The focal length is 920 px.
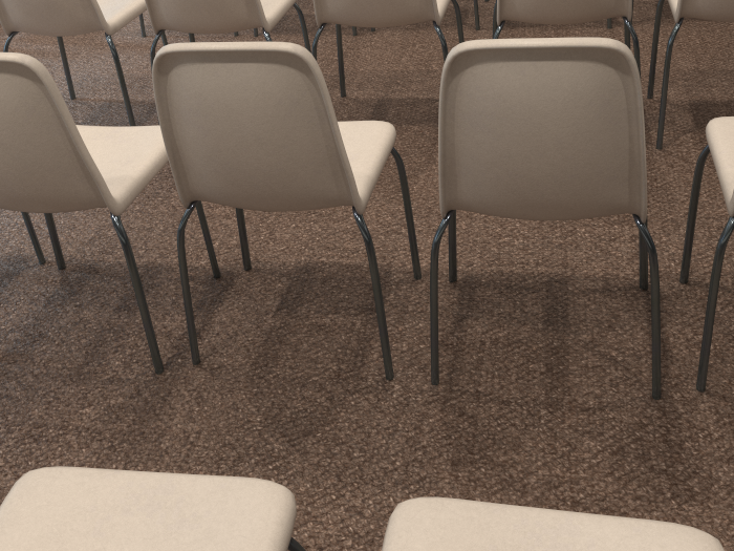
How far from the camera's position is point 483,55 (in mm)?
1709

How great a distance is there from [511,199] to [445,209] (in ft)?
0.53

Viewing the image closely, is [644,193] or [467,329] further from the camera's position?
[467,329]

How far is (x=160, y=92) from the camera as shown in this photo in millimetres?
1932

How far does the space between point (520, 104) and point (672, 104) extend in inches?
73.6

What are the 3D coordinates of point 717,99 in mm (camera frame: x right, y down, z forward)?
(1307, -651, 3378)

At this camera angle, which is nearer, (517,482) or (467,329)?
(517,482)

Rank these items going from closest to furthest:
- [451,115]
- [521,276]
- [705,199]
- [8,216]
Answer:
[451,115] < [521,276] < [705,199] < [8,216]

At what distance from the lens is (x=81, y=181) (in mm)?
2111

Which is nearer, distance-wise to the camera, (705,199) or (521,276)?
(521,276)

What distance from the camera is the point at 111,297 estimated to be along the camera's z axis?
2.69 meters

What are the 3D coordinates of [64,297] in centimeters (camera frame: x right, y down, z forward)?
(-88, 6, 271)

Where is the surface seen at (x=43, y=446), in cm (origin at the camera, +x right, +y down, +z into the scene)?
(-75, 39, 223)

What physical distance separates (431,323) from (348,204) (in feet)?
1.12

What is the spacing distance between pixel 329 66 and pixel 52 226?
166cm

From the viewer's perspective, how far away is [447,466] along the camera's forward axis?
6.77 ft

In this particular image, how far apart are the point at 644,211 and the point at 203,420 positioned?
3.66 feet

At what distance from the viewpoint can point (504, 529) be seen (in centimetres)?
134

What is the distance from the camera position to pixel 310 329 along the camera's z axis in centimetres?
249

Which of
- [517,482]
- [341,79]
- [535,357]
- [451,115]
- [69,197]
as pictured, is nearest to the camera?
[451,115]

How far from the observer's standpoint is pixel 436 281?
2.11 metres

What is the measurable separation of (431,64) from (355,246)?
4.65 feet

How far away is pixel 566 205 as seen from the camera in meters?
1.91
